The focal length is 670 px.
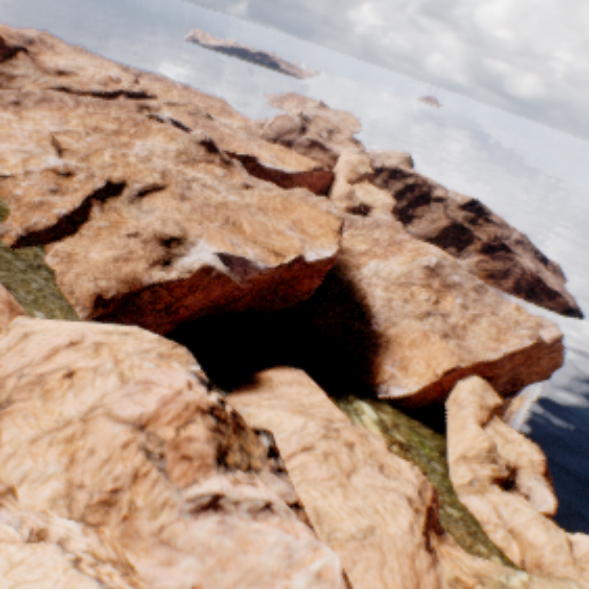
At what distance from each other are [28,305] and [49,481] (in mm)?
15521

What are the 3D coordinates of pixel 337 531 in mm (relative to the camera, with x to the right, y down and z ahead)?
(1643, 10119, 29909)

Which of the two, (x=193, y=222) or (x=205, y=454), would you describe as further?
(x=193, y=222)

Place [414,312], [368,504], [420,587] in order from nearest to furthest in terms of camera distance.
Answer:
[420,587]
[368,504]
[414,312]

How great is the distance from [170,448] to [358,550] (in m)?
10.4

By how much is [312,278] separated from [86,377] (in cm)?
3041

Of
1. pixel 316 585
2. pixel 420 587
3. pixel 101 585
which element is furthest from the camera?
pixel 420 587

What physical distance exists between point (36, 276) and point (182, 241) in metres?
9.73

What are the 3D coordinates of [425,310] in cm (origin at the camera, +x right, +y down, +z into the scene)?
(1201, 128, 6567)

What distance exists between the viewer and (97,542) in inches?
819

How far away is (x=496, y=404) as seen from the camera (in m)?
56.1

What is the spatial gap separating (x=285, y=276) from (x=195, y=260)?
11.4 m

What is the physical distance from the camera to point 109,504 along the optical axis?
22534mm

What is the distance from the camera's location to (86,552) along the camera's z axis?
17174 mm

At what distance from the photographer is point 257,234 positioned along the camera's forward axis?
5244 cm

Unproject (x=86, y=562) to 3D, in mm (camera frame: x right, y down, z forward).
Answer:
(-5185, 6558, 16396)

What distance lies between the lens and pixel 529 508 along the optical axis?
1825 inches

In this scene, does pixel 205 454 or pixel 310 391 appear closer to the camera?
pixel 205 454

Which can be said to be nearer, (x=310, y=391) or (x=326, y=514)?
(x=326, y=514)

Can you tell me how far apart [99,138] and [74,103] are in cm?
706

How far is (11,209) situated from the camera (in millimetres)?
41541

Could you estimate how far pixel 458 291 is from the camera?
228 ft

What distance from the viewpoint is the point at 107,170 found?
48957 mm
